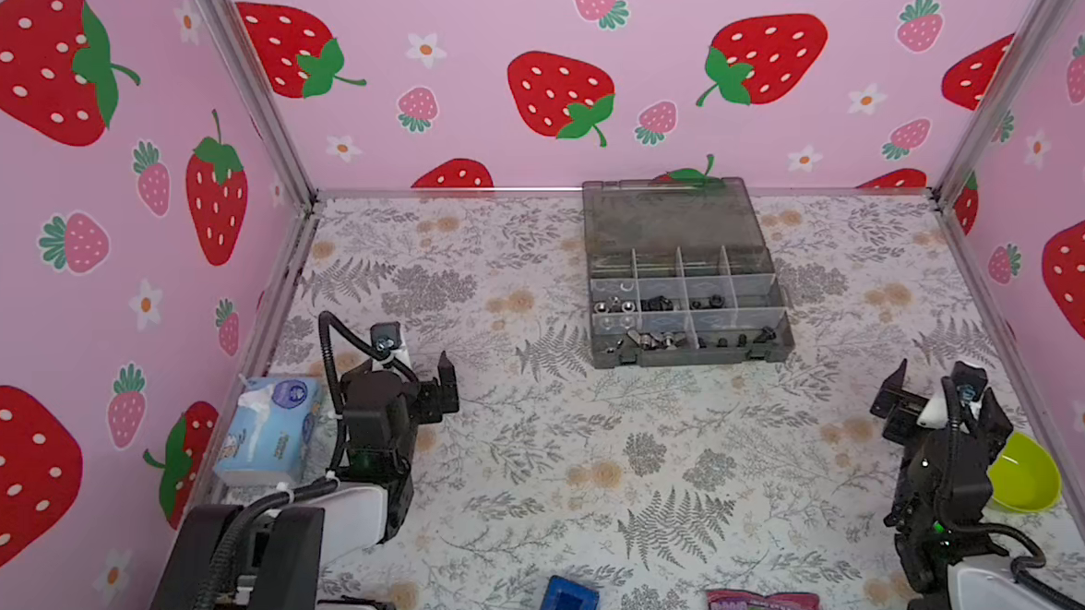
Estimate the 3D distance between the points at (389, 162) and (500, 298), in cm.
34.4
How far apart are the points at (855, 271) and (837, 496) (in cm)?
39.7
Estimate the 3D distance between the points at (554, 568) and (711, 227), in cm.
61.7
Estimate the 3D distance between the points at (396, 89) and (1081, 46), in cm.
101.6
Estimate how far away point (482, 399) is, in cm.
98.2
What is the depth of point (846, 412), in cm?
96.1
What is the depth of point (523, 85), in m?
1.106
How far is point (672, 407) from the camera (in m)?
0.965
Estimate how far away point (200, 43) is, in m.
0.952
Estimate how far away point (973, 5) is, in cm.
100.1
